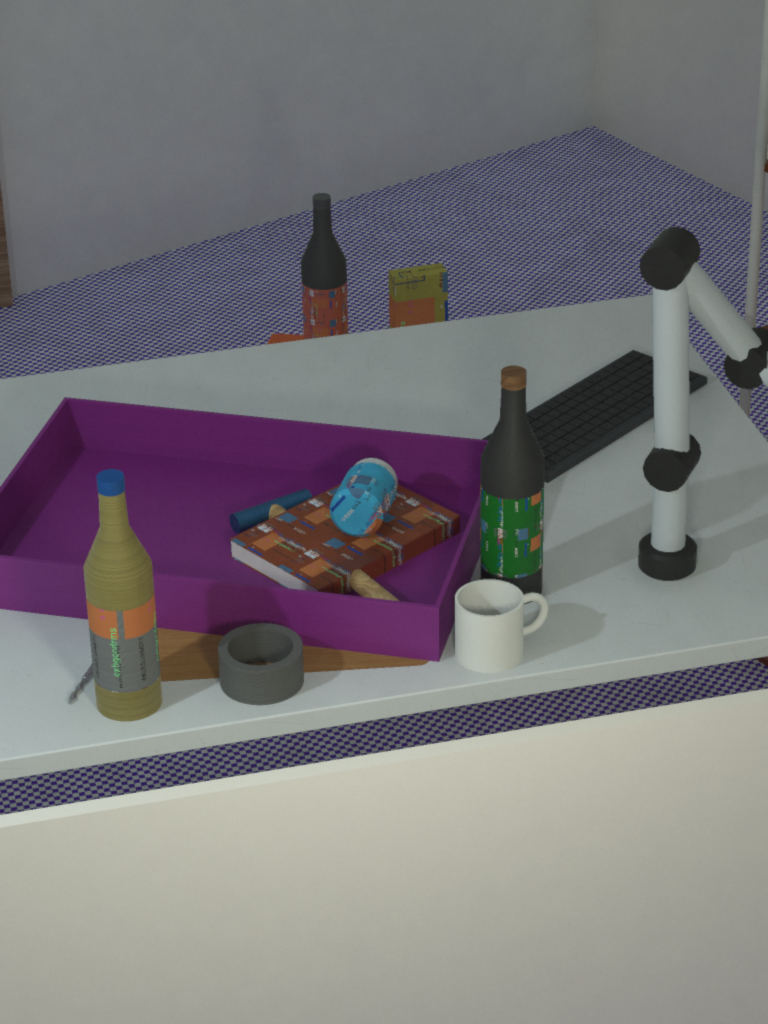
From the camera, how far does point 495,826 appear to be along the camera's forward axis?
2.649 meters

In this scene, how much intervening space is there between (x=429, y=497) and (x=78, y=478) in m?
0.467

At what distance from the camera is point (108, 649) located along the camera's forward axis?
9.220 feet

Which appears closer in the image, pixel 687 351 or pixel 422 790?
pixel 422 790

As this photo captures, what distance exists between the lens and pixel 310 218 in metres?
5.795

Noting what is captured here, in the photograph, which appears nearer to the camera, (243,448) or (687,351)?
(687,351)

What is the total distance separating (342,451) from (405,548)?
23.2cm

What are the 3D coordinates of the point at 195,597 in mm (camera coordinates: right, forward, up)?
(-224, 2985, -101)

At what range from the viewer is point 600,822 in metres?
2.682

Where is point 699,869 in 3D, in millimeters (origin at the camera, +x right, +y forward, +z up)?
(345, 2751, -391)

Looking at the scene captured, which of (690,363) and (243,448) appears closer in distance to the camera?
(243,448)

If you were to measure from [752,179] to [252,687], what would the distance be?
323.9 cm

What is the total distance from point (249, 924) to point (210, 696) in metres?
0.349

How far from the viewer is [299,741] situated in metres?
4.058

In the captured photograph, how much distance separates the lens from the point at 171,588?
2987 millimetres

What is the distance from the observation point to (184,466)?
3347mm

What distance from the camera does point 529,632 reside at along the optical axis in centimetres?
296.7
